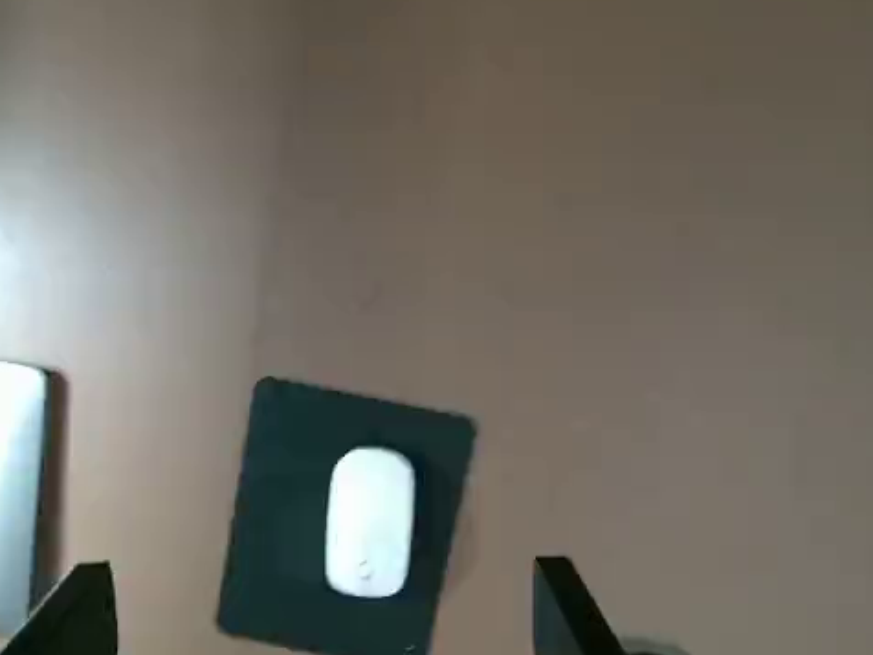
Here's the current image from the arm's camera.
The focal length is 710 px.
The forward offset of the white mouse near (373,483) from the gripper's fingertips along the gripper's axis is 32 centimeters.
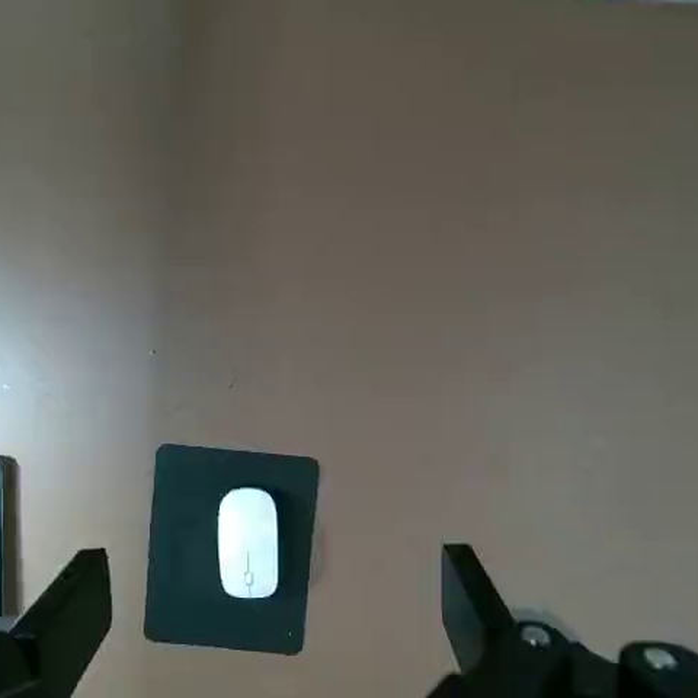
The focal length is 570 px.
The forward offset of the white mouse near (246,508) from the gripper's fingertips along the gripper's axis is 36 centimeters.
